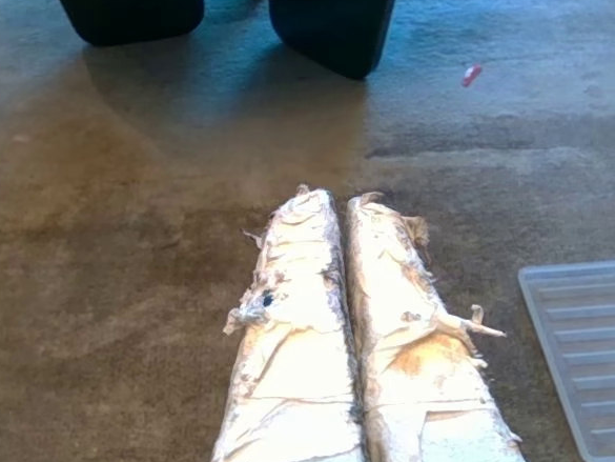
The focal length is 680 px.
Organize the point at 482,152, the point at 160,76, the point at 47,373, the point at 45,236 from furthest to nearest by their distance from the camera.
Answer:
1. the point at 160,76
2. the point at 482,152
3. the point at 45,236
4. the point at 47,373

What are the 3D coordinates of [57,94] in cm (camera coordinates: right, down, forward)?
(-44.6, -24.2, 118.5)

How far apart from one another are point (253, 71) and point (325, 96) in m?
0.147

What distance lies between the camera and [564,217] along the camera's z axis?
0.977 m

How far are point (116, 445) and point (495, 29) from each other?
3.296ft

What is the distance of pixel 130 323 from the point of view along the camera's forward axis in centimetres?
86.0

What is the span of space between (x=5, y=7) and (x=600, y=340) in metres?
1.272

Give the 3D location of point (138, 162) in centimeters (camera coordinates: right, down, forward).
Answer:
(-27.0, -10.7, 106.1)

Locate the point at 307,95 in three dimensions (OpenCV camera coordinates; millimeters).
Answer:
(-3, -232, 1170)

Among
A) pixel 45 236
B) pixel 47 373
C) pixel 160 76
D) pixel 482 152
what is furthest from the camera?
pixel 160 76

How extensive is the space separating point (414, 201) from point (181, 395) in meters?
0.435

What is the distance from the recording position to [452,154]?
42.03 inches

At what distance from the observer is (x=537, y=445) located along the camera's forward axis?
750 mm

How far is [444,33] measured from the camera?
1.293 m

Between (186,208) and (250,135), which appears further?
(250,135)

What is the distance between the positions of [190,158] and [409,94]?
0.392 metres

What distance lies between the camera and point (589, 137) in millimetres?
1092

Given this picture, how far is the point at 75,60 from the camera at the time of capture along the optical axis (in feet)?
4.096

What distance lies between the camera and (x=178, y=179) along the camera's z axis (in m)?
1.034

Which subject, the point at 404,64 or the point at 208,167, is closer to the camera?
the point at 208,167

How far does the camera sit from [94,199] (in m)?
1.008

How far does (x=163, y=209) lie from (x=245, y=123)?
22.2cm

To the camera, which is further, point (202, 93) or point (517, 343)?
point (202, 93)
